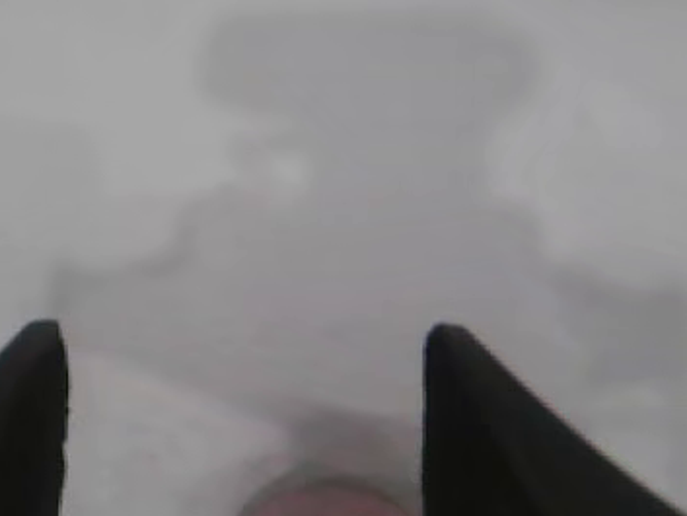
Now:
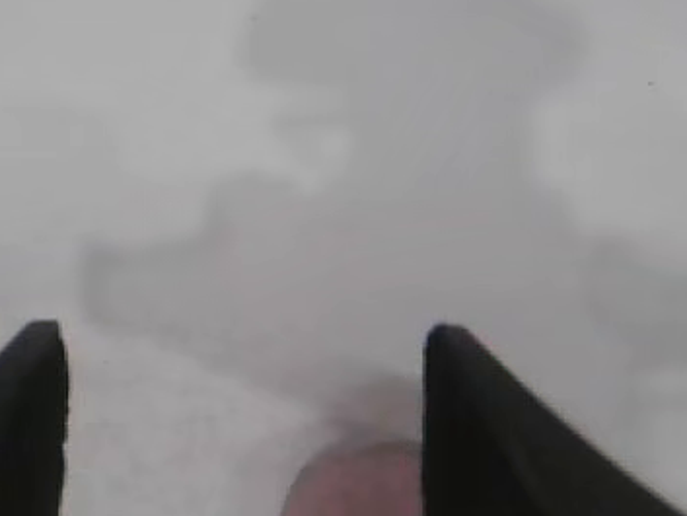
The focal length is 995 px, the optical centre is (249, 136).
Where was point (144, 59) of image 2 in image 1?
[88, 96]
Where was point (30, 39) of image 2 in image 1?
out of view
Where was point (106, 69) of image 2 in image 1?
[49, 105]
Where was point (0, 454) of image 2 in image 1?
on the gripper
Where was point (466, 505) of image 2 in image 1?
on the gripper
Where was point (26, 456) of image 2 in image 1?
on the gripper
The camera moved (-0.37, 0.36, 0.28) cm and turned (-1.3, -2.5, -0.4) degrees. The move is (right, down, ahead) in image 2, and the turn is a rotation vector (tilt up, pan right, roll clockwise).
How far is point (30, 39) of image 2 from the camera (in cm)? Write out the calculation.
Same point in image 1: out of view, so can't triangulate
Depth by eye ≈ 30.5 cm
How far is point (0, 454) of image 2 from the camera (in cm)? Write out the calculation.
Same point in image 1: it moves with the camera, so can't triangulate
Depth by eye ≈ 9.2 cm
